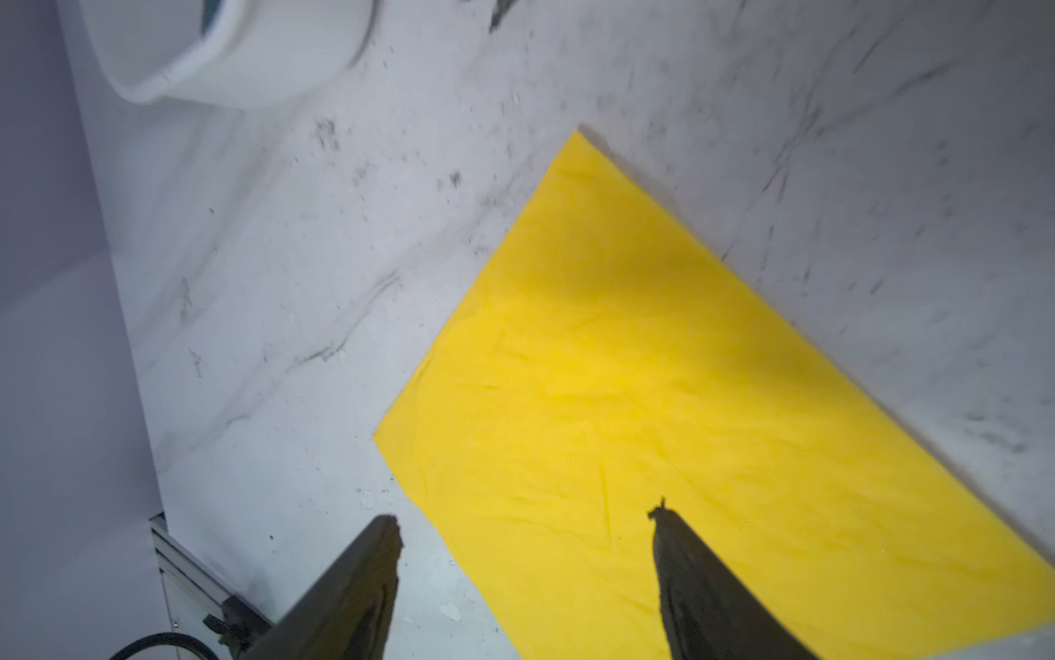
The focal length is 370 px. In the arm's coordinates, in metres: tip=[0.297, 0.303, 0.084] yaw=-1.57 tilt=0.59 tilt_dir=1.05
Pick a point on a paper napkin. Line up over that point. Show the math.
Paper napkin: pixel (657, 400)
Spot straight below the gripper: (603, 415)
Error right in the picture ≈ 0.021 m
Error up in the picture ≈ 0.011 m
Picture right, in the arm's axes = (cos(yaw), sin(yaw)) = (cos(-1.57), sin(-1.57)) = (0.001, -1.000)
Picture up, in the arm's axes = (-sin(yaw), cos(yaw)) = (1.000, 0.001)
Move = error right · picture right + error up · picture up = 0.021 · (0.001, -1.000) + 0.011 · (1.000, 0.001) = (0.011, -0.021) m
New position = tip + move = (0.297, 0.303) + (0.011, -0.021) = (0.308, 0.282) m
Length of the move = √(0.011² + (-0.021)²) = 0.024 m
Already lined up (within 0.02 m)? 0.024 ≥ 0.02, so no
